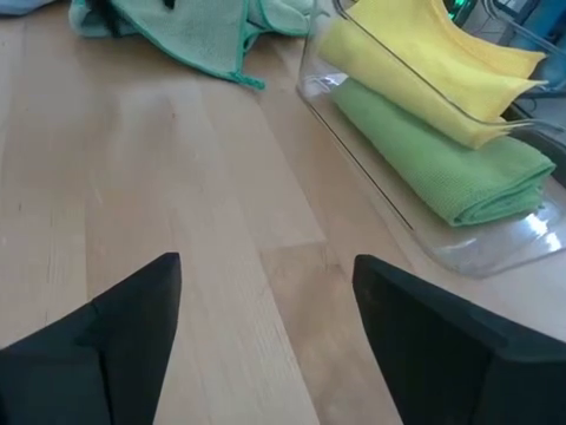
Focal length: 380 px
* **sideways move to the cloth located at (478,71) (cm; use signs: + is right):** 18.0
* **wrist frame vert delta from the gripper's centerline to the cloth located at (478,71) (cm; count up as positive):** 5.5
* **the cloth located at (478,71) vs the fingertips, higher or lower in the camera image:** higher
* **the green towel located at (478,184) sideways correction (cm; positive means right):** 15.4
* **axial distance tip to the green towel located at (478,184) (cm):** 15.3
